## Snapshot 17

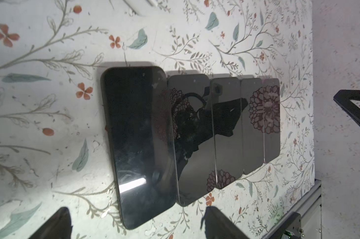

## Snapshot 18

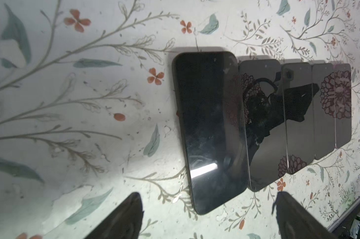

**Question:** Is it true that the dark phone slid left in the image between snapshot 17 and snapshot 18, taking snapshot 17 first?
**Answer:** No

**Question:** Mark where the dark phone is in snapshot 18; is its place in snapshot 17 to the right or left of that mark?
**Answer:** Left

